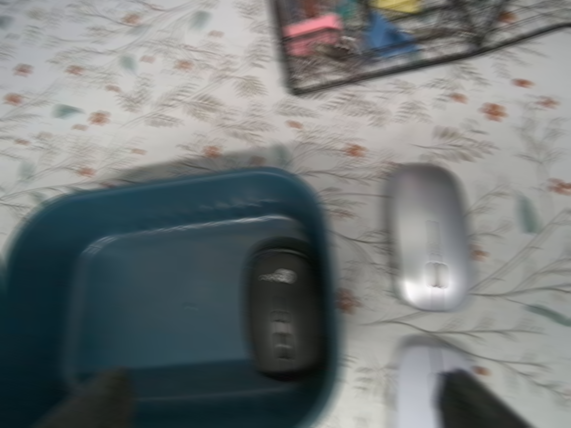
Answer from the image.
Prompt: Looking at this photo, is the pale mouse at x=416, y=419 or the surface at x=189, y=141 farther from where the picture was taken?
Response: surface at x=189, y=141

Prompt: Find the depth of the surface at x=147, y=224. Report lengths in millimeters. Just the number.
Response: 296

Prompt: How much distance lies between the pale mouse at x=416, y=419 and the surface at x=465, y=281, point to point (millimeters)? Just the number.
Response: 94

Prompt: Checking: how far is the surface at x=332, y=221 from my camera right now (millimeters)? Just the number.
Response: 288

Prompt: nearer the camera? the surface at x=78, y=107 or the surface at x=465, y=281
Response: surface at x=465, y=281

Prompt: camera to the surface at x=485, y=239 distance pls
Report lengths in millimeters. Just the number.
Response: 264

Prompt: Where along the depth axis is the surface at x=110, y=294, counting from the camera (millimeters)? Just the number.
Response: 296

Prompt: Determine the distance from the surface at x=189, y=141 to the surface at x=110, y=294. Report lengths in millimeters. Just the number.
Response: 152

